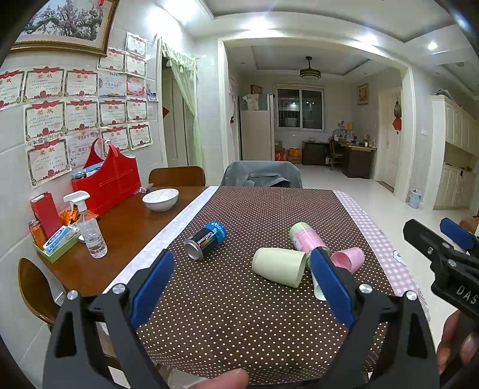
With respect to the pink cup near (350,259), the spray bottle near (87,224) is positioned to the left in the frame.
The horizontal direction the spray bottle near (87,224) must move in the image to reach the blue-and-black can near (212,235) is right.
